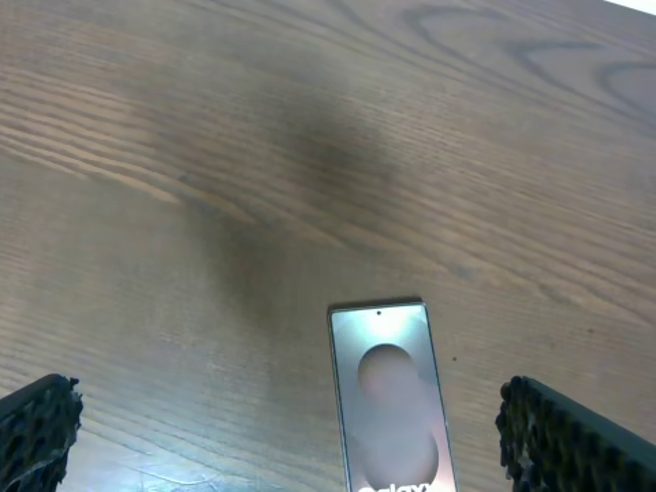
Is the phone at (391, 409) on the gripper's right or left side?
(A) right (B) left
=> A
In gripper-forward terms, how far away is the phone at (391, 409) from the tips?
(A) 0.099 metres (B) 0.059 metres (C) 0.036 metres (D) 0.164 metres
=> D
